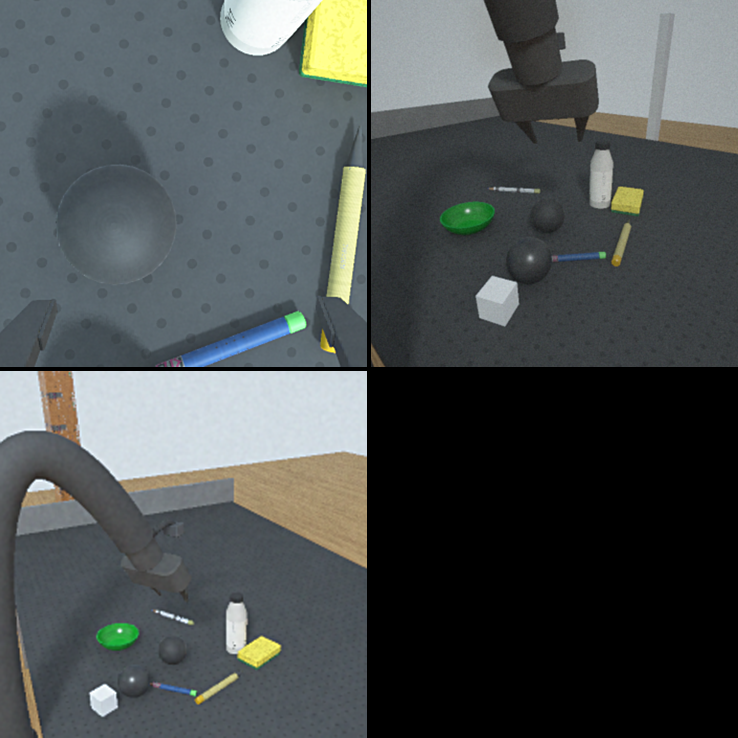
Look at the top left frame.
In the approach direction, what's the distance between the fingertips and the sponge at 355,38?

~20.6 cm

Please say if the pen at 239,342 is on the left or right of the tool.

right

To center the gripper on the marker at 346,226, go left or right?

right

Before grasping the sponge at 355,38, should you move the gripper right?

yes

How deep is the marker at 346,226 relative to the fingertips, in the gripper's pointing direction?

~16.1 cm

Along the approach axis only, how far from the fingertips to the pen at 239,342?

~12.6 cm

